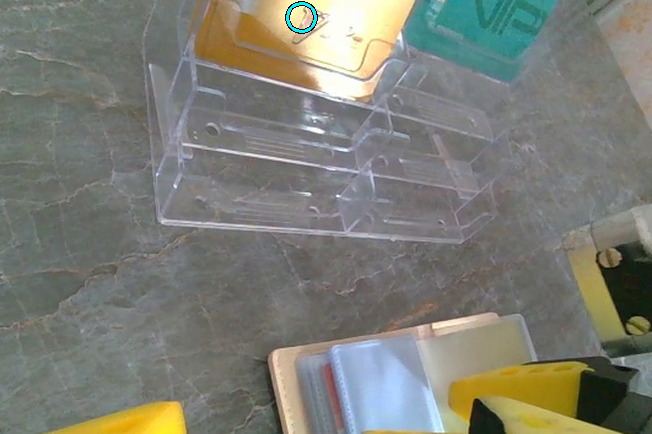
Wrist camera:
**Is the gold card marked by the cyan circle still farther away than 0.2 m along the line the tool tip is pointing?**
Nope.

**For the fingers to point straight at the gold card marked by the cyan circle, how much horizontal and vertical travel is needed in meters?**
0.011 m left, 0.070 m up.

